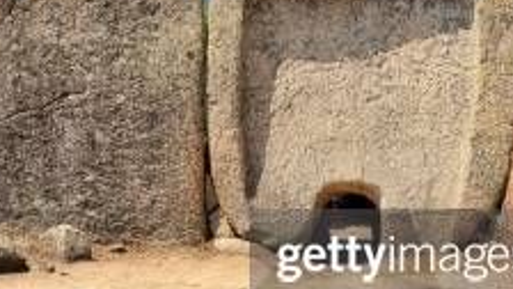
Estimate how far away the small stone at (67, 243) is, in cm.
913.3
